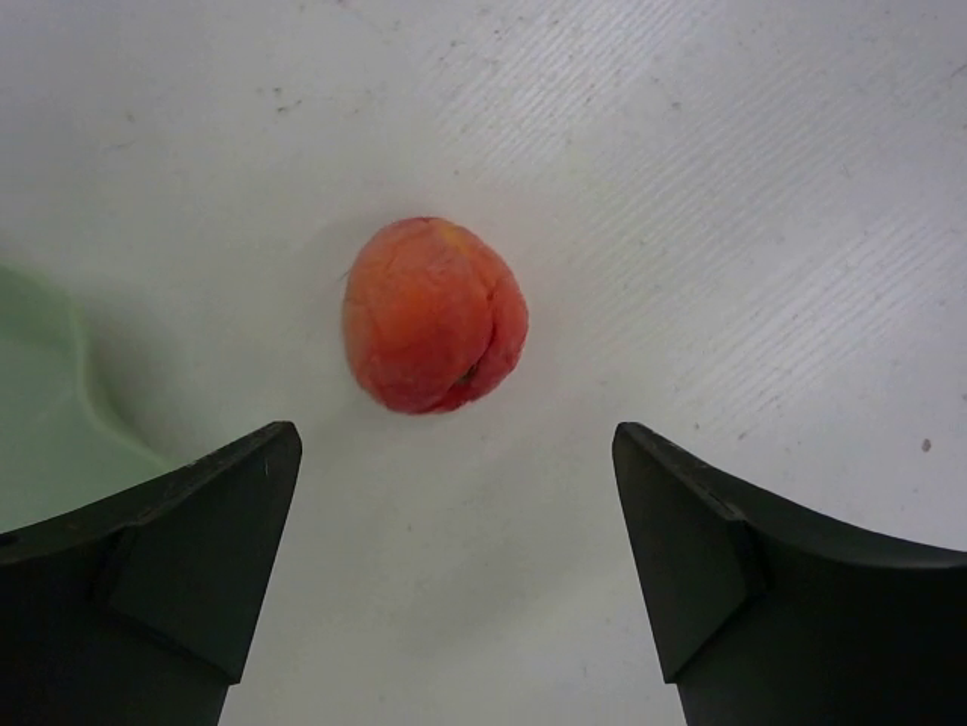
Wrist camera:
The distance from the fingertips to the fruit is 46 mm.
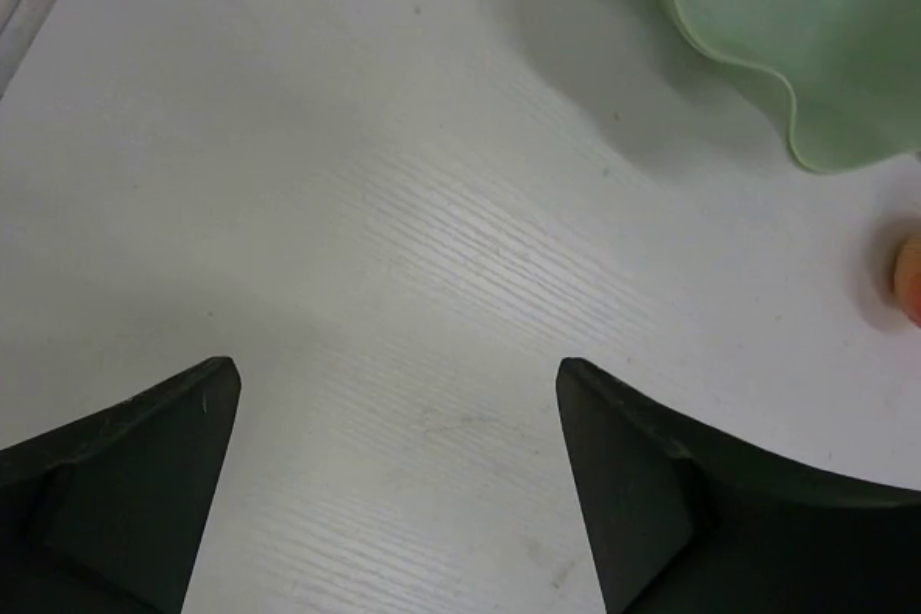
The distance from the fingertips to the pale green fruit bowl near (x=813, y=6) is 287 mm.
